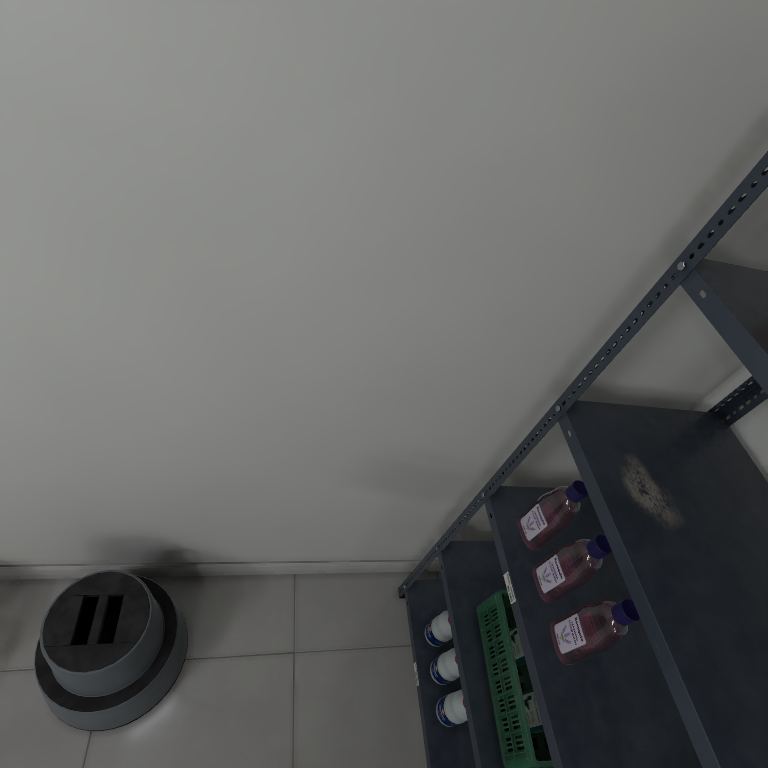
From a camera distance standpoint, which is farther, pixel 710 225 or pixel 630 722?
pixel 630 722

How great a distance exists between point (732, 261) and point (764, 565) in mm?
574

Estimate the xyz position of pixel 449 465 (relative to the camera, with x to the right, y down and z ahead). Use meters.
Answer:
(0.190, 0.236, 1.390)

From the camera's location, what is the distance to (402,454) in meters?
1.315

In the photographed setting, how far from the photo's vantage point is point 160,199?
2.286 ft

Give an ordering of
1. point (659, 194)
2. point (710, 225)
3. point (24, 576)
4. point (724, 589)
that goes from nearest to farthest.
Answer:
point (710, 225), point (659, 194), point (724, 589), point (24, 576)

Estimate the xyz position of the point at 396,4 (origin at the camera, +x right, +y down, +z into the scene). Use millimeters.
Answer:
(14, -437, 552)

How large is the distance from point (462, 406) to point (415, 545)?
2.872ft

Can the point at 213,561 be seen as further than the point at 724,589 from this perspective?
Yes

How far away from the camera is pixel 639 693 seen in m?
1.076

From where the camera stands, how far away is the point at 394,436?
48.90 inches

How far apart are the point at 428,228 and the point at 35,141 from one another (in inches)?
21.69

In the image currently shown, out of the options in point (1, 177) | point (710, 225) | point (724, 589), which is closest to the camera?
point (1, 177)

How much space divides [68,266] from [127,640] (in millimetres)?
1030

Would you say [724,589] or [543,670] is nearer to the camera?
[724,589]

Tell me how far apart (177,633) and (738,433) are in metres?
1.676

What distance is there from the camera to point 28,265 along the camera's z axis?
2.476 ft

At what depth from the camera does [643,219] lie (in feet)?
2.670

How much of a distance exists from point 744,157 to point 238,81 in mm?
757

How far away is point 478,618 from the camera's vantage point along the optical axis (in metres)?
1.462

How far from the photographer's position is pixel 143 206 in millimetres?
702

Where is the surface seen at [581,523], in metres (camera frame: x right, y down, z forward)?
(0.551, 0.389, 1.337)

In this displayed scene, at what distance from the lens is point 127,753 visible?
143.4 centimetres
